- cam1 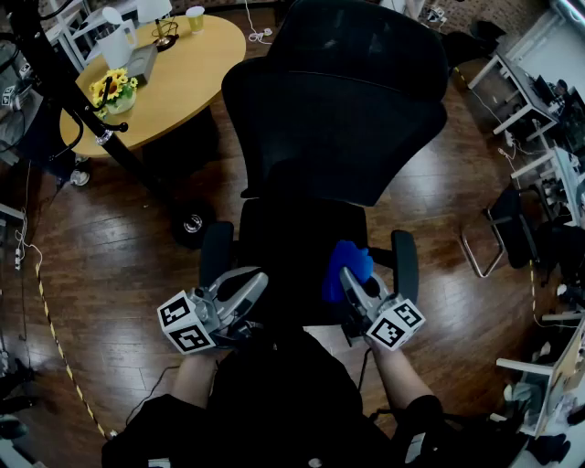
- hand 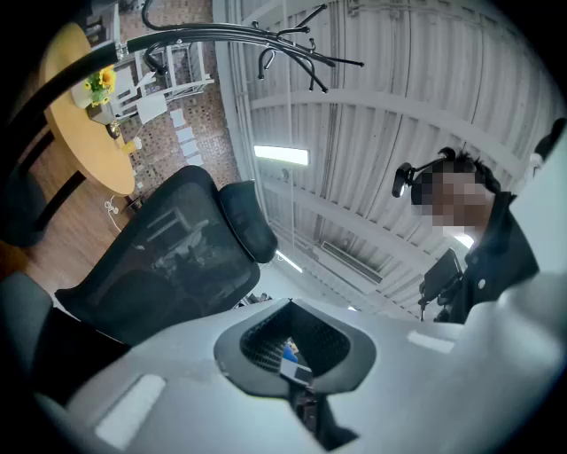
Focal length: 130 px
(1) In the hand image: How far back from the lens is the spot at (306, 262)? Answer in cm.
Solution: 332 centimeters
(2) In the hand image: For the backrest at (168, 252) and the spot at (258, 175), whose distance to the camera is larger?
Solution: The spot at (258, 175)
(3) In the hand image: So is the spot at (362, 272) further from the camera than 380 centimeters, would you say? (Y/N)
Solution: N
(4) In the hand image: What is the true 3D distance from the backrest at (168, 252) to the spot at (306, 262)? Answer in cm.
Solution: 325 centimeters
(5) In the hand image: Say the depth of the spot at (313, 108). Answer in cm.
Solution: 141 centimeters
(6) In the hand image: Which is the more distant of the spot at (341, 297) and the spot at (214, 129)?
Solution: The spot at (341, 297)
